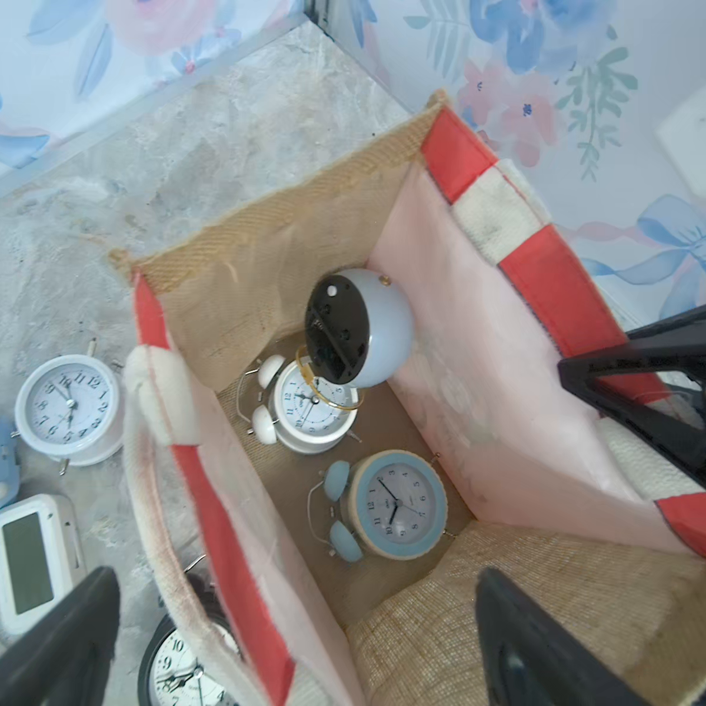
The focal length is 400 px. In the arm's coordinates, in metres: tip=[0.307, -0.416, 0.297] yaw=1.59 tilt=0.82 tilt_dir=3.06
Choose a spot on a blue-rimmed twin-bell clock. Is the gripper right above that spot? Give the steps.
Blue-rimmed twin-bell clock: pixel (400, 505)
Spot straight below the gripper: (275, 529)
Offset right in the picture ~ 0.104 m
Offset up in the picture ~ 0.018 m
Picture right, in the arm's axes = (cos(yaw), sin(yaw)) = (cos(1.59), sin(1.59)) = (-0.019, 1.000)
Picture up, in the arm's axes = (-sin(yaw), cos(yaw)) = (-1.000, -0.019)
Move = offset right * picture right + offset up * picture up = 0.104 * (-0.019, 1.000) + 0.018 * (-1.000, -0.019) = (-0.020, 0.104) m
Goal = tip + move = (0.307, -0.416) + (-0.020, 0.104) = (0.287, -0.312) m
Distance to move = sqrt((-0.020)**2 + 0.104**2) = 0.106 m
Lined up (within 0.02 m)? 0.106 >= 0.02, so no
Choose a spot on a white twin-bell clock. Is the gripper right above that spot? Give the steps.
White twin-bell clock: pixel (314, 407)
Spot straight below the gripper: (275, 529)
Offset right in the picture ~ 0.032 m
Offset up in the picture ~ 0.095 m
Picture right, in the arm's axes = (cos(yaw), sin(yaw)) = (cos(1.59), sin(1.59)) = (-0.019, 1.000)
Picture up, in the arm's axes = (-sin(yaw), cos(yaw)) = (-1.000, -0.019)
Move = offset right * picture right + offset up * picture up = 0.032 * (-0.019, 1.000) + 0.095 * (-1.000, -0.019) = (-0.096, 0.030) m
Goal = tip + move = (0.307, -0.416) + (-0.096, 0.030) = (0.211, -0.386) m
Distance to move = sqrt((-0.096)**2 + 0.030**2) = 0.101 m
Lined up (within 0.02 m)? 0.101 >= 0.02, so no
